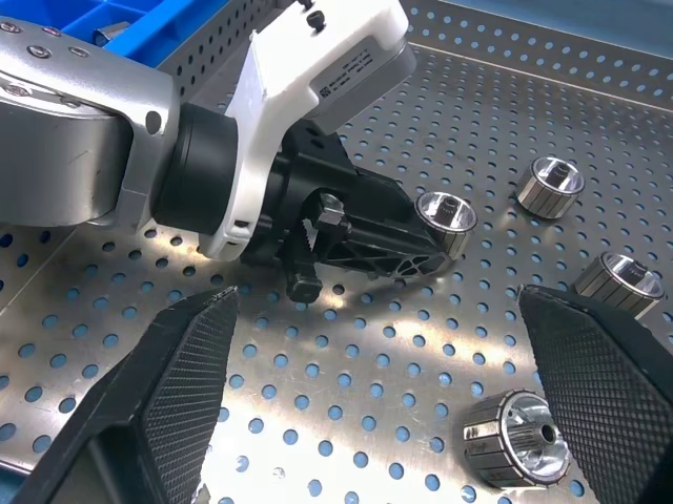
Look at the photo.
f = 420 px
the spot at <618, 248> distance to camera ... 27.7 centimetres
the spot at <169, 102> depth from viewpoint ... 13.3 centimetres
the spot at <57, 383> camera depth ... 17.7 centimetres
